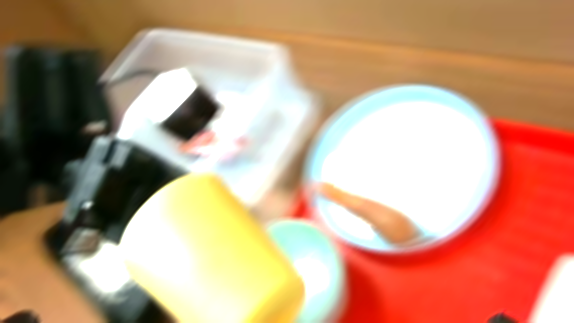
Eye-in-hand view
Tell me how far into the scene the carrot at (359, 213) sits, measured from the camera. 460 mm
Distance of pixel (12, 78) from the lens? 306 mm
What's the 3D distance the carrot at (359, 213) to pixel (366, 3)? 266 mm
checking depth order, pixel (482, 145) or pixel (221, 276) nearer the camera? pixel (221, 276)
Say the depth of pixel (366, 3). 565 mm
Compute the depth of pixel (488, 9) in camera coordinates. 472 mm
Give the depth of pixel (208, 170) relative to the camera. 491 mm
